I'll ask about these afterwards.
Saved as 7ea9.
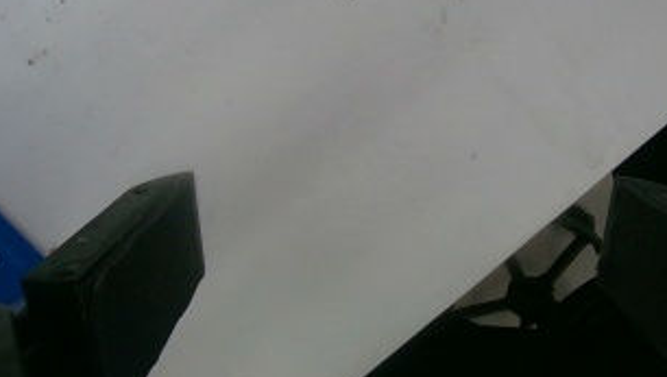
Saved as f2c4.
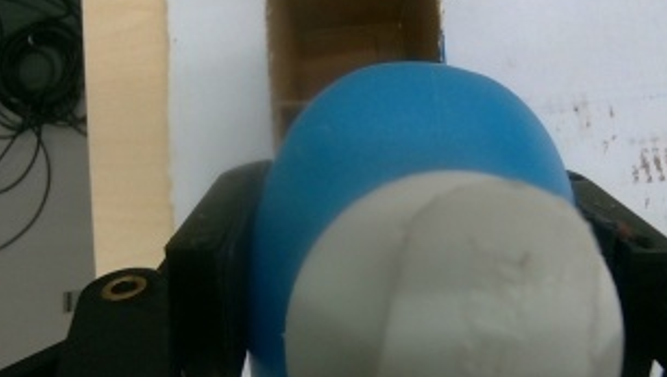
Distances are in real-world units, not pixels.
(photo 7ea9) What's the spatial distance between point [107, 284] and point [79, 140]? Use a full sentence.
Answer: The Euclidean distance from point [107, 284] to point [79, 140] measures 18.3 cm.
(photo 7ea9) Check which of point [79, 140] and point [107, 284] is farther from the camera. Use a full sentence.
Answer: Comparing point [107, 284] and point [79, 140], the more distant object is point [79, 140].
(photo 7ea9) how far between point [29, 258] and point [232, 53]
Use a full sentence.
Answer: The segment joining point [29, 258] and point [232, 53] has a length of 13.2 cm.
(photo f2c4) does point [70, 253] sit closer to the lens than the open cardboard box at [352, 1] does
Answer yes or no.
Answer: No.
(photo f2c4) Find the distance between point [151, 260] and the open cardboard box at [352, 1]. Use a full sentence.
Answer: Point [151, 260] and the open cardboard box at [352, 1] sit about 30.1 cm from each other.
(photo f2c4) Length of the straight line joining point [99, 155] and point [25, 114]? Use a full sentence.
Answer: In the real scene, point [99, 155] and point [25, 114] are separated by 86.7 cm, point to point.
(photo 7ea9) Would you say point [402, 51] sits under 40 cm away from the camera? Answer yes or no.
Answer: Yes.
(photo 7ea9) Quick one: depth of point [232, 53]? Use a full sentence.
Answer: Along the camera's viewing axis, point [232, 53] is 22.2 cm out.
